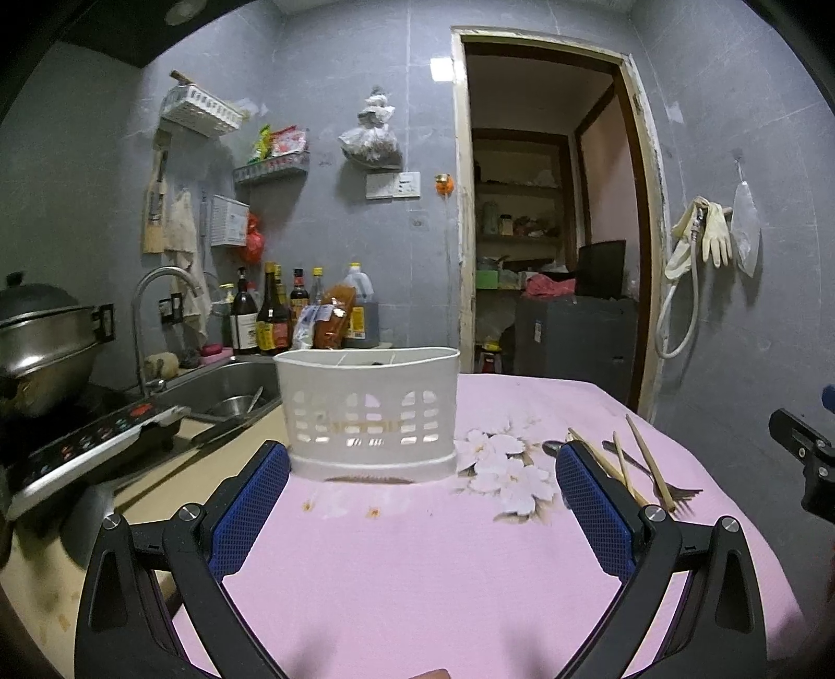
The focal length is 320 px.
Which is nearest the camera out of the table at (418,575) and the white holder?
(A) the table
(B) the white holder
A
how far apart the sink at (230,387) and the open doorway at (548,209)
(A) 227.8 cm
(B) 453.4 cm
A
the white holder, width
(A) 5.0 cm
(B) 9.5 cm
(C) 18.0 cm
C
Between the table and the white holder at (368,413), what's the distance?
(A) 9.4 cm
(B) 15.6 cm
B
